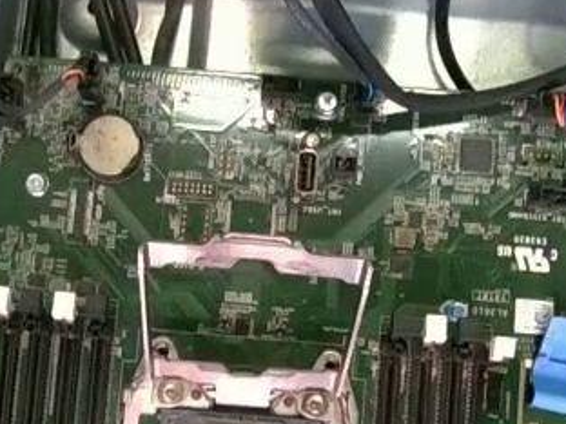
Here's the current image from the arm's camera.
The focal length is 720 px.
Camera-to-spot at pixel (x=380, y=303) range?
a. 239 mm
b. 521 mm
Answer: a
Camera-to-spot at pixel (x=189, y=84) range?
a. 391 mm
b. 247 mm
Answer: b
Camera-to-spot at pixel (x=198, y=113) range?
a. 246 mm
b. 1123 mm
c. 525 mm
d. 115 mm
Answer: a
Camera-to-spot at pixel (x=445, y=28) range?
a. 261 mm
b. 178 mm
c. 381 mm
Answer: a
